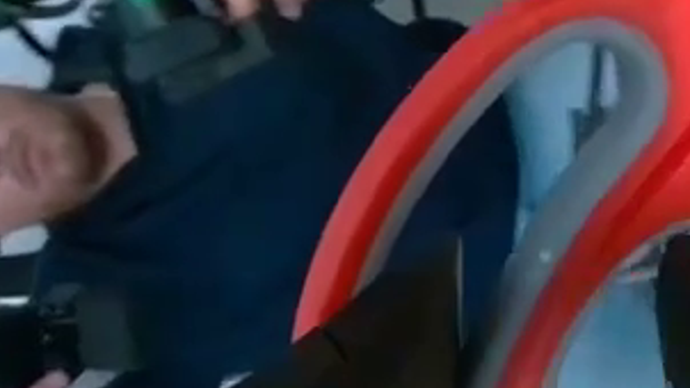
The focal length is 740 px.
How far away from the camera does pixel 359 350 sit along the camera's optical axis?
7.0 cm

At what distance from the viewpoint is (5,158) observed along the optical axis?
0.79 meters

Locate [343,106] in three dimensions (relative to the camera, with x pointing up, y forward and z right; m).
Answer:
(0.083, 0.713, 0.002)

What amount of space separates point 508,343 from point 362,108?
0.63m

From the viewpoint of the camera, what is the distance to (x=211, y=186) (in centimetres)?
70.6

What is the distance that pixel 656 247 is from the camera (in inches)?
3.90

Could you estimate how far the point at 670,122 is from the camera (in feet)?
0.30

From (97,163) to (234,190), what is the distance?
190 millimetres

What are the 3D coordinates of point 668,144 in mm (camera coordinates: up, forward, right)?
(6, 92, 43)

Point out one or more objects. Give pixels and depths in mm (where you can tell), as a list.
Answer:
- person [211,181]: 707 mm
- red handles [668,67]

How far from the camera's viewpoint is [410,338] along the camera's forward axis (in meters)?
0.07

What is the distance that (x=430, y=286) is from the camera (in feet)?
0.28

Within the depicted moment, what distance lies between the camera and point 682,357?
89 mm
